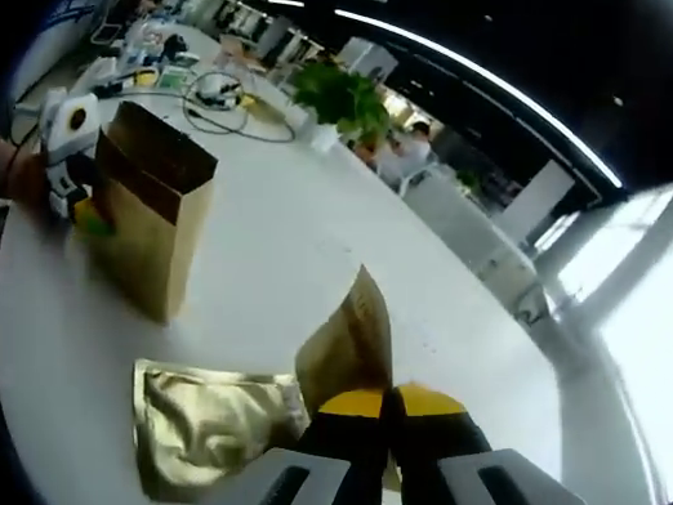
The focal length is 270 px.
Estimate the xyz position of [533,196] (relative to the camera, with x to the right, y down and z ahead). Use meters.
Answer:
(3.698, -1.142, 4.186)

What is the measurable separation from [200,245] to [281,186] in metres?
0.29

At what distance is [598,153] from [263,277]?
457.7 centimetres

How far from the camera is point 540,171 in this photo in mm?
3994

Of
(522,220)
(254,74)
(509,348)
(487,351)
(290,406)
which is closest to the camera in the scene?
(290,406)

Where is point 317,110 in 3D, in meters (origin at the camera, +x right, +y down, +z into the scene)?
(-0.078, -0.463, 0.810)

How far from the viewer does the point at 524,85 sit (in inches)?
105.09

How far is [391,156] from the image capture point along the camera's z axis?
2.62 m

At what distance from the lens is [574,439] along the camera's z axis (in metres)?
0.42

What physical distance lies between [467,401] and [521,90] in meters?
4.34

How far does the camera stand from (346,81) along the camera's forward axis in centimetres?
75.8

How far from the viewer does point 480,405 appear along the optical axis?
0.38 metres

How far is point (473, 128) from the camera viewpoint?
175.06 inches

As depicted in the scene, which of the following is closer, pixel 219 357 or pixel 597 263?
pixel 219 357

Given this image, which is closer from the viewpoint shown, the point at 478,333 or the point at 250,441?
the point at 250,441

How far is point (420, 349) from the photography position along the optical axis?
1.397 ft

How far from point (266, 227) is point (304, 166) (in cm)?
37.2
